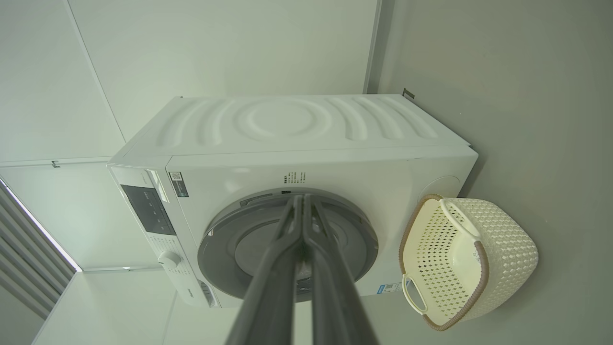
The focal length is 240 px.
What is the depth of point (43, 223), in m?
1.234
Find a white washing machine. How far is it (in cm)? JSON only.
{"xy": [226, 154], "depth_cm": 47.9}
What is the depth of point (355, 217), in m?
0.520
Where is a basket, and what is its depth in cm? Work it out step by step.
Location: (469, 254)
Endpoints: (408, 301), (505, 212)
Size in pixels = sqrt((505 - 408)**2 + (301 - 212)**2) = 132 px
Real size ~ 30.1 cm
Depth = focal length * real size / size in pixels = 240 * 30.1 / 132 = 54.7 cm
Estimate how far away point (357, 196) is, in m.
0.538
